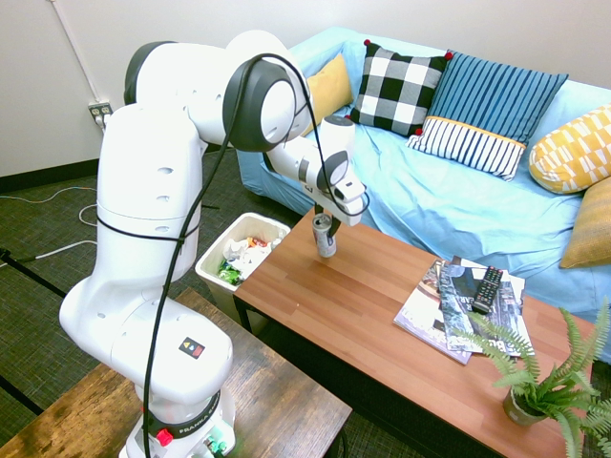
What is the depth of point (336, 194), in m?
0.916
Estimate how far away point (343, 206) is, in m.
0.946
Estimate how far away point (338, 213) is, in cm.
96.9
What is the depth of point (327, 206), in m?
0.994
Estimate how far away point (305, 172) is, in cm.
80.8
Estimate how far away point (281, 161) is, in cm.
82.7
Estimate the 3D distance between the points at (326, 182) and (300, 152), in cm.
8.6
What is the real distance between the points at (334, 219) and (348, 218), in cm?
7.6
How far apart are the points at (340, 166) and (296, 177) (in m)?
0.099
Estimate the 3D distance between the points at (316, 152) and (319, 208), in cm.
26.7
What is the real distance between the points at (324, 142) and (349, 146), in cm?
7.9
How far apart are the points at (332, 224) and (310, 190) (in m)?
0.110
